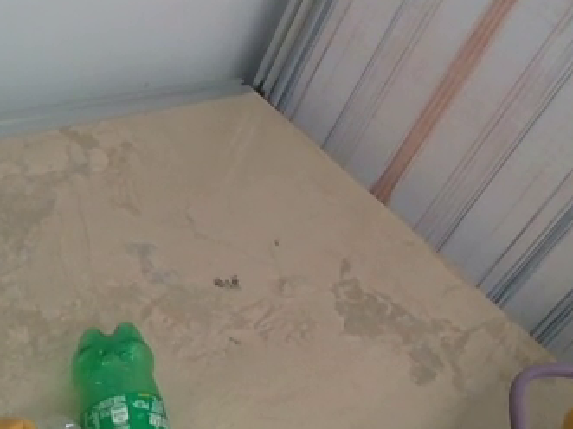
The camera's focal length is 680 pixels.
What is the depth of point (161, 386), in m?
0.564
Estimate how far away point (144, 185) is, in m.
0.753
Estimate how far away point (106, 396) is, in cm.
47.4
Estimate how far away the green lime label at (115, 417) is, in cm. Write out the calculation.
Physical size: about 5.9 cm
Edge pixels: (80, 423), (166, 409)
Size in the image = sqrt((166 - 80)^2 + (423 - 409)^2) = 87 px
Distance from the camera = focal length * physical size / size in the image = 680 * 5.9 / 87 = 46.1 cm
